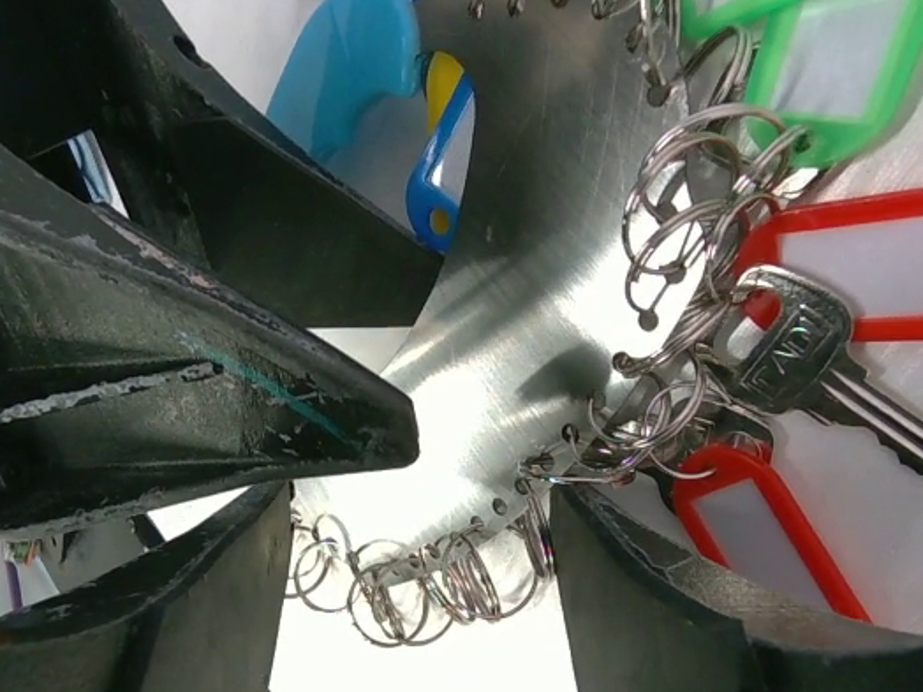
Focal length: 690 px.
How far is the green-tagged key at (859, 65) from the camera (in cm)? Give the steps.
True size ≈ 2.3 cm
Endpoints: (767, 25), (910, 88)
Size in the image = √((910 − 767)² + (88 − 25)²) = 156 px
Depth = focal length × true size ÷ size in the image = 690 × 2.3 ÷ 156 = 10.2 cm
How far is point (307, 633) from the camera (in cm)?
23.6
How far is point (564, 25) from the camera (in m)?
0.13
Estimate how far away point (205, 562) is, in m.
0.09
